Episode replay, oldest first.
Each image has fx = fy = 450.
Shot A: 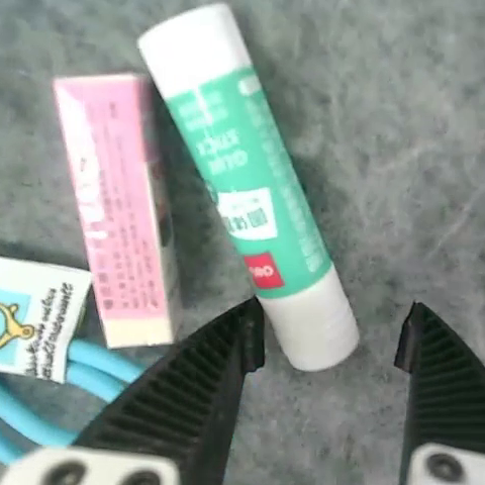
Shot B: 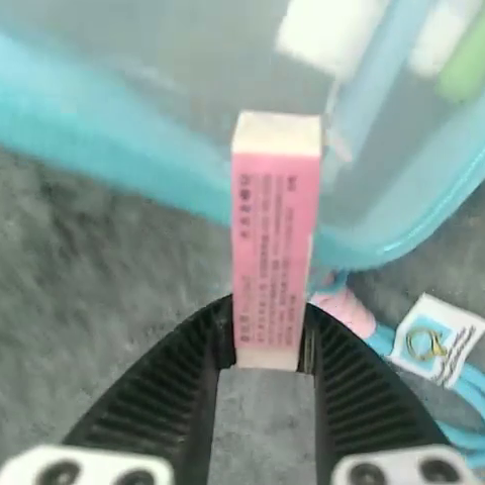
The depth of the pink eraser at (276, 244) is 9 cm.
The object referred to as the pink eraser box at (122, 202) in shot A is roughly 6 cm long.
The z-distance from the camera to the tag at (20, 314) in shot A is 11 cm.
